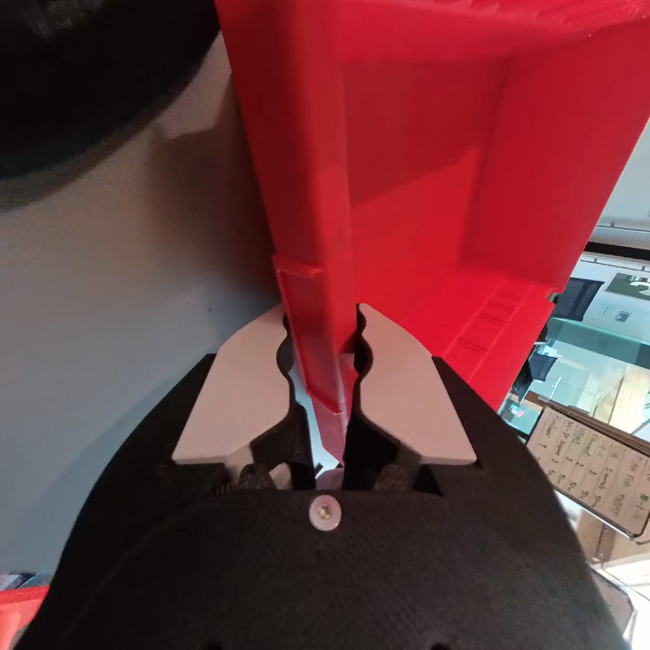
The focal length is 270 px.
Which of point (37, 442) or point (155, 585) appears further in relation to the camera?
point (37, 442)

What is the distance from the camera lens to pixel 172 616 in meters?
0.04

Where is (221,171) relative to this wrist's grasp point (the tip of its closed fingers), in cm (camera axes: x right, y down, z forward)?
(-3.8, -4.9, -4.4)

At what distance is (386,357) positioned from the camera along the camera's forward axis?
93mm

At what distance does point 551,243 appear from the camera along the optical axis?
0.27 metres

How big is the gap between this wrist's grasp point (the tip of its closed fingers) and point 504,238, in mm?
255

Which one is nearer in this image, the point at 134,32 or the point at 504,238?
the point at 134,32

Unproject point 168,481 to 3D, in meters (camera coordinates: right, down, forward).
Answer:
(-0.033, 0.033, 0.058)

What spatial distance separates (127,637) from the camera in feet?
0.12

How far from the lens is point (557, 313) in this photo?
8.222 ft

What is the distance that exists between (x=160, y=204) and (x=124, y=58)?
0.120ft

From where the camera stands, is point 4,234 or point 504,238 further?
point 504,238

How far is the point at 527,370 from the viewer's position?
216.8cm

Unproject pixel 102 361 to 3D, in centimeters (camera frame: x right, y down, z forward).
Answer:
(-7.7, 1.3, 9.4)

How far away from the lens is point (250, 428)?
6.9 cm

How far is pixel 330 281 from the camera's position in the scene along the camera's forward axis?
9.3 centimetres

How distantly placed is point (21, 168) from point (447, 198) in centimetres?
25.4

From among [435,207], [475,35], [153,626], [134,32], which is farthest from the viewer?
[435,207]

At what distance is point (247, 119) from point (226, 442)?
8.3cm

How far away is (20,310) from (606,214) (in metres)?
5.23

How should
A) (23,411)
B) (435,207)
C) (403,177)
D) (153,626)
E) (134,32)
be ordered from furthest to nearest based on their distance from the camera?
1. (435,207)
2. (403,177)
3. (23,411)
4. (134,32)
5. (153,626)

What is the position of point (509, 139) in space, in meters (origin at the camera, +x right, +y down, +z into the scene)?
(0.167, -0.168, 0.248)

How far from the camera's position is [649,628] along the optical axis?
13.270 ft

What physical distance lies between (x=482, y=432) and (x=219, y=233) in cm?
11.1

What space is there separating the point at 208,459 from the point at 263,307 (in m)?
0.09

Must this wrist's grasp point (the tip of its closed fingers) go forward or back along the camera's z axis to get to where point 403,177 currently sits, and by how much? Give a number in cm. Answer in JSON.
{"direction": "forward", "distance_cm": 3.2}

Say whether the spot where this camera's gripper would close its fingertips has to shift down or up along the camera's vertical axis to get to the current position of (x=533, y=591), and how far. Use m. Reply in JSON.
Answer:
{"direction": "down", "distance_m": 0.049}
